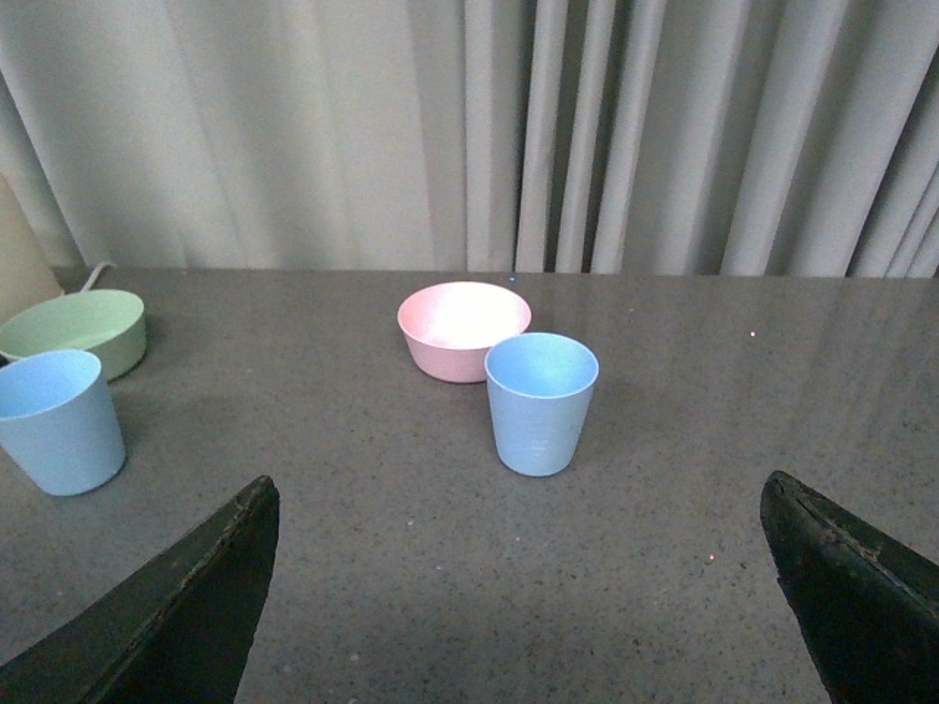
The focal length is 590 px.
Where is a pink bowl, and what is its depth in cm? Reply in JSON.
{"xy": [451, 321], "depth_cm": 57.6}
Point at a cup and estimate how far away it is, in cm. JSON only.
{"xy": [539, 373], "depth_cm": 43.6}
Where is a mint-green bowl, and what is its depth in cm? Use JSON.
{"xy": [99, 321], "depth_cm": 57.7}
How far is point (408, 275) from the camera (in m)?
0.69
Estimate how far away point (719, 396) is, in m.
0.50
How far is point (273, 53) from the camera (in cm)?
58.1
